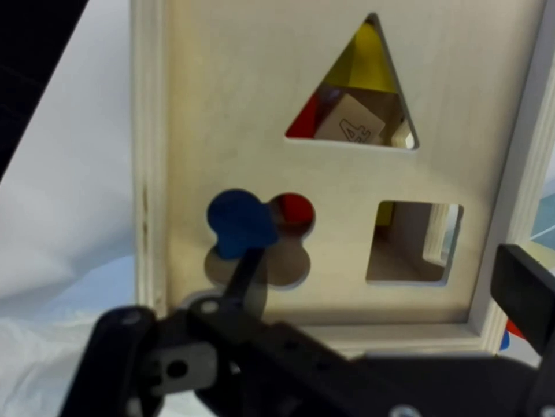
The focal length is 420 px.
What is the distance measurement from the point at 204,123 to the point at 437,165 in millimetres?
83

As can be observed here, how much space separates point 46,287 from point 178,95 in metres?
0.205

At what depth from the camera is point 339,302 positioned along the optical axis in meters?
0.162

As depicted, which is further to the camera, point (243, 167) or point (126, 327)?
point (243, 167)

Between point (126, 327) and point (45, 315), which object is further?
point (45, 315)

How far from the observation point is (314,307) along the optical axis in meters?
0.161

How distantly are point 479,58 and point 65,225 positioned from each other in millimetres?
243

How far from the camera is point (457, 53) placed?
0.457 ft

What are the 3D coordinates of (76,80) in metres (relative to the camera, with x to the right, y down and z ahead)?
(-0.113, -0.072, 0.246)

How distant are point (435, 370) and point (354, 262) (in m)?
0.070

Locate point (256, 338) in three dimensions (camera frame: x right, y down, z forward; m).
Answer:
(-0.005, 0.028, 0.093)

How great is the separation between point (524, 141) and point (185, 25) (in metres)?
0.119

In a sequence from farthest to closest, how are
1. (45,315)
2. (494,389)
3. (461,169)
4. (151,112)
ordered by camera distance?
1. (45,315)
2. (461,169)
3. (151,112)
4. (494,389)

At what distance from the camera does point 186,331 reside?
4.49 inches

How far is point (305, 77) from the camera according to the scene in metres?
0.135

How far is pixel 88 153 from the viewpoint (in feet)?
0.845

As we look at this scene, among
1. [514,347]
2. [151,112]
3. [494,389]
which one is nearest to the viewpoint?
[494,389]

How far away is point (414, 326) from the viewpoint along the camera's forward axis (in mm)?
168

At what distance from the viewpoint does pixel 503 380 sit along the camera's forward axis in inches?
3.40

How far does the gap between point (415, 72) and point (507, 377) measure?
0.316ft

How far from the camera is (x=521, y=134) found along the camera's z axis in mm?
147

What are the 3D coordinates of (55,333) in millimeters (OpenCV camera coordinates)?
(-139, 79, 273)

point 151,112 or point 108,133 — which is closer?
point 151,112
